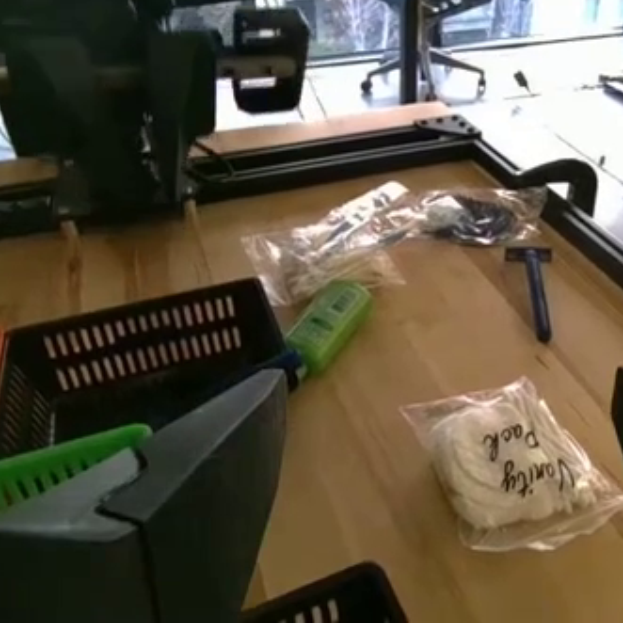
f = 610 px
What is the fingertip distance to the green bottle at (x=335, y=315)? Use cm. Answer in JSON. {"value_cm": 32.1}
